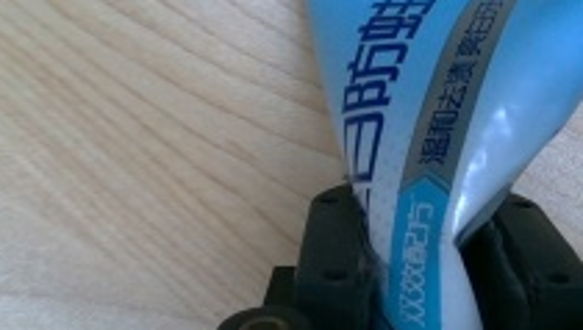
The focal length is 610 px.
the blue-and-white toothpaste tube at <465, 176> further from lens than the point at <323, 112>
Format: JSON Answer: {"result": false}
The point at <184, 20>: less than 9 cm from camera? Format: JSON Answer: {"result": false}
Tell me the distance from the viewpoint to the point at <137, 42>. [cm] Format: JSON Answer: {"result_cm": 11.9}
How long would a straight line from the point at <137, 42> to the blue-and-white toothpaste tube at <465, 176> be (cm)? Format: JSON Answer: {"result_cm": 7.1}
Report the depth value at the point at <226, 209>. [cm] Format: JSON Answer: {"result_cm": 11.7}
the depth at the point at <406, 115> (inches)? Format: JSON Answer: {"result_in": 3.1}
